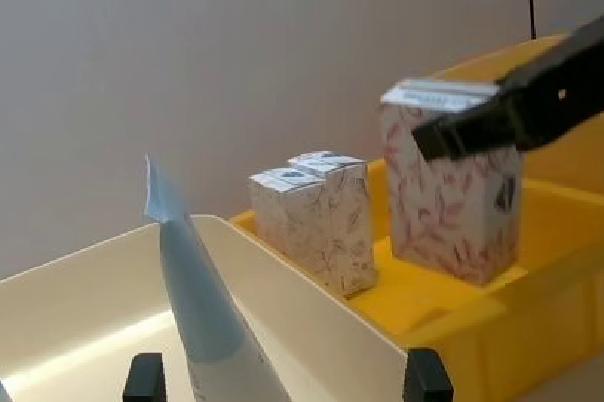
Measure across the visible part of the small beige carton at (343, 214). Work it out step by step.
True span ≈ 10.7 cm
Endpoints: (323, 152), (368, 287)
Span in pixels = √((368 − 323)² + (287 − 152)²) = 142 px
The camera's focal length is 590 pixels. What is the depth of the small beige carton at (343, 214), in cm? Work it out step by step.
Depth = focal length × true span ÷ span in pixels = 590 × 10.7 ÷ 142 = 44.5 cm
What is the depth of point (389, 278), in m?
0.457
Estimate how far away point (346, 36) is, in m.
0.497
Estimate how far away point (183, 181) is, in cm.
48.1
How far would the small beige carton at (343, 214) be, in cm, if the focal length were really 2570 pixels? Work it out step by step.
Depth = focal length × true span ÷ span in pixels = 2570 × 10.7 ÷ 142 = 193.7 cm
